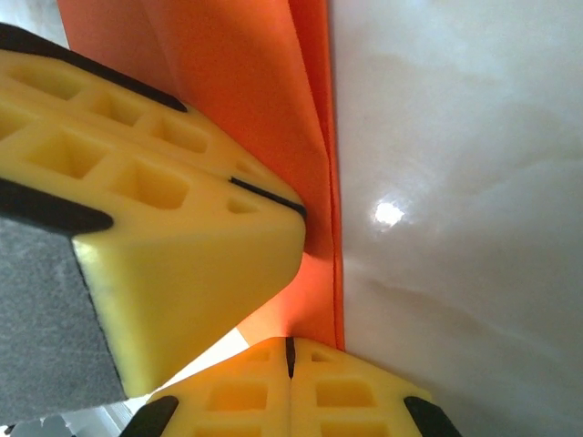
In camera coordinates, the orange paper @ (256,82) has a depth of 0.068 metres.
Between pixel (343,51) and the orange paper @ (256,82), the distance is 0.019 metres.
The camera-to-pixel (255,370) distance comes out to 0.074 metres.
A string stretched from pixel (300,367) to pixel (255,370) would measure 0.009 metres.
